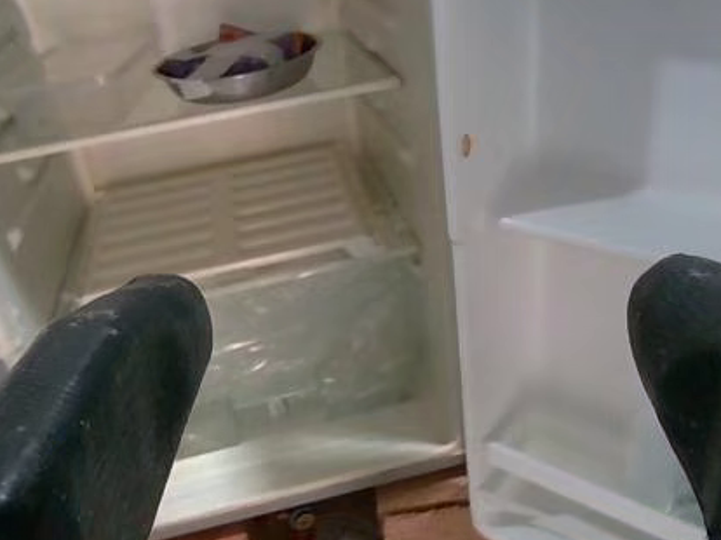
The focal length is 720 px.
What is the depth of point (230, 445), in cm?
84.9
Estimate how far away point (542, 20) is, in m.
0.457
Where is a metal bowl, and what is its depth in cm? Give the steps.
Location: (262, 77)
Opposite edges: (164, 80), (312, 60)
Apparent size = √((312 - 164)² + (80 - 60)²) = 149 px
Physical size ≈ 13.6 cm
Depth = focal length · physical size / apparent size = 720 · 13.6 / 149 = 65.7 cm
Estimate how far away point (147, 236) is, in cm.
80.0
